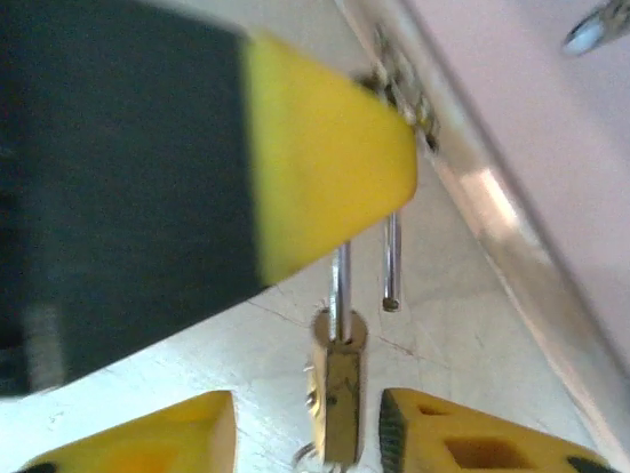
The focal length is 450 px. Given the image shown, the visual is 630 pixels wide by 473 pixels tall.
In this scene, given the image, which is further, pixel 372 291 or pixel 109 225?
pixel 372 291

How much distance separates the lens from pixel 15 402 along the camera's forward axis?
0.20 m

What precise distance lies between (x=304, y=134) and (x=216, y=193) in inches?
0.59

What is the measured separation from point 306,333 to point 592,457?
11.0 centimetres

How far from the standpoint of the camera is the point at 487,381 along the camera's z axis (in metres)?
0.15

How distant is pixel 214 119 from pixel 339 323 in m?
0.05

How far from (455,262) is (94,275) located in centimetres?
12.1

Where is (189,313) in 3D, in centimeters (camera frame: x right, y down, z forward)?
(-1.8, 1.1, 6.2)

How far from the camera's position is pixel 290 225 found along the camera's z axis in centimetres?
6.3

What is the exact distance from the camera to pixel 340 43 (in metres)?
0.16

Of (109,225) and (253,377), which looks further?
(253,377)

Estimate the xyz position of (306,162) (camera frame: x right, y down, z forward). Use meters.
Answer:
(-0.001, -0.010, 0.064)

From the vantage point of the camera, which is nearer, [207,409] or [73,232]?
[73,232]

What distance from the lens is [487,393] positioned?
149mm

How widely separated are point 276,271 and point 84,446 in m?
0.04

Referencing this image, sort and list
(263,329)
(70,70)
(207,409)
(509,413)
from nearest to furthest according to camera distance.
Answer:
(70,70)
(207,409)
(509,413)
(263,329)

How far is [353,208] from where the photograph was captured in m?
0.07

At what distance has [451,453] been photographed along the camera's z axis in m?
0.07

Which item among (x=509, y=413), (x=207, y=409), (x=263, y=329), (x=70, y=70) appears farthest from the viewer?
(x=263, y=329)

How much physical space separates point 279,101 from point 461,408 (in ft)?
0.20

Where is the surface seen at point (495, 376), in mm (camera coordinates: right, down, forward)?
(60, 46, 149)

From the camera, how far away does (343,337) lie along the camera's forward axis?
0.293 feet

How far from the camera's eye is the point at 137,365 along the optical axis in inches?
7.25
